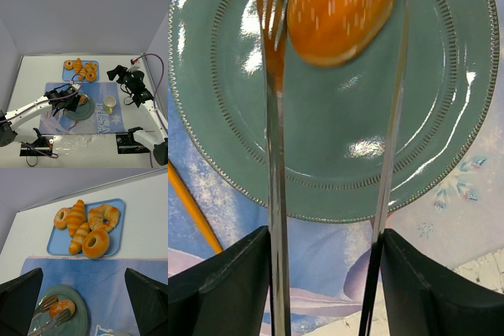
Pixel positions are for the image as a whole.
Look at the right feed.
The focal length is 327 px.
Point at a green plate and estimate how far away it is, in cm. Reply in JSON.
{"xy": [326, 141], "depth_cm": 24.4}
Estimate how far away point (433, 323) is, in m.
0.068
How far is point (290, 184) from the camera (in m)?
0.251
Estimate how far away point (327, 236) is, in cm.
27.9
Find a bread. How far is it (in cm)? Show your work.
Position in the image: (334, 25)
Opposite edges: (289, 29), (380, 29)
Size in the image = 380 − 289 = 91 px
Actual size ≈ 5.4 cm
Distance = focal length × actual size / size in the image = 327 × 5.4 / 91 = 19.4 cm
